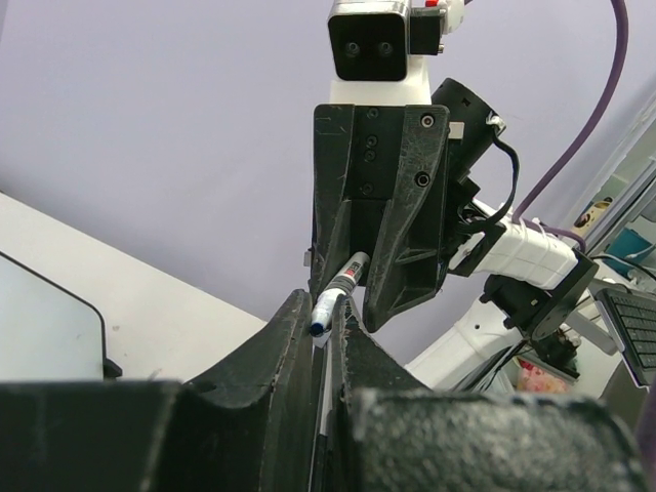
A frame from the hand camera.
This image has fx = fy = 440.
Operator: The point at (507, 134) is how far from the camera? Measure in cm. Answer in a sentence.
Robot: The estimated depth of the point at (507, 134) from the camera is 75.1 cm.
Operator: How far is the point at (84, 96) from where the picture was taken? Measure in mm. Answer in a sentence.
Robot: Relative to the camera, the point at (84, 96) sits at a depth of 766 mm.
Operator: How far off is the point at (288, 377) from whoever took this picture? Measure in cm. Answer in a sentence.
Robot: Looking through the camera, the point at (288, 377) is about 8.1 cm away.
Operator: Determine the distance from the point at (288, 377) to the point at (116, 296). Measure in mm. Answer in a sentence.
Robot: The segment joining the point at (288, 377) and the point at (116, 296) has a length of 722 mm.
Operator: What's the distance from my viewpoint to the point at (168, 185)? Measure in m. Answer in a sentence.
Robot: Measured from the camera, the point at (168, 185) is 0.819 m away.
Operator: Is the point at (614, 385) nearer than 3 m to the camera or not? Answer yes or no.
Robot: yes
